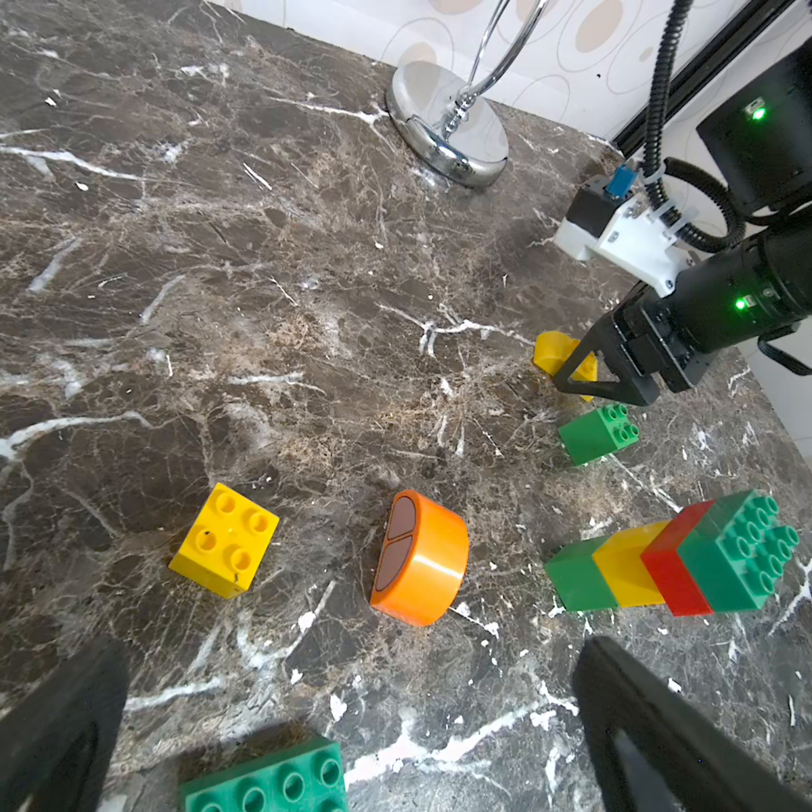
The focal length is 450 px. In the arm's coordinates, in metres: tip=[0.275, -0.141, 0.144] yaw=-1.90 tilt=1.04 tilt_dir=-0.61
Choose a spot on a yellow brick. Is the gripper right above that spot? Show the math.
Yellow brick: at (224, 545)
Going straight down, the gripper lands at: (215, 670)
Gap right in the image ~ -0.011 m
Gap up in the image ~ 0.042 m
Image right, in the arm's axes = (cos(yaw), sin(yaw)) = (cos(-1.90), sin(-1.90)) = (-0.323, -0.946)
Image up, in the arm's axes = (-sin(yaw), cos(yaw)) = (0.946, -0.323)
Move = gap right * image right + gap up * image up = -0.011 * (-0.323, -0.946) + 0.042 * (0.946, -0.323) = (0.043, -0.003) m
Goal = tip + move = (0.275, -0.141) + (0.043, -0.003) = (0.318, -0.144) m
Length of the move = sqrt(0.043**2 + (-0.003)**2) = 0.043 m
Lined up (within 0.02 m)? 0.043 >= 0.02, so no
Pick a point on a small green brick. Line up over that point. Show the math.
Small green brick: at (603, 432)
Going straight down, the gripper lands at: (215, 670)
Gap right in the image ~ 0.258 m
Gap up in the image ~ 0.147 m
Image right, in the arm's axes = (cos(yaw), sin(yaw)) = (cos(-1.90), sin(-1.90)) = (-0.323, -0.946)
Image up, in the arm's axes = (-sin(yaw), cos(yaw)) = (0.946, -0.323)
Move = gap right * image right + gap up * image up = 0.258 * (-0.323, -0.946) + 0.147 * (0.946, -0.323) = (0.056, -0.292) m
Goal = tip + move = (0.275, -0.141) + (0.056, -0.292) = (0.331, -0.433) m
Length of the move = sqrt(0.056**2 + (-0.292)**2) = 0.297 m
Lined up before the move (within 0.02 m)? 0.297 >= 0.02, so no
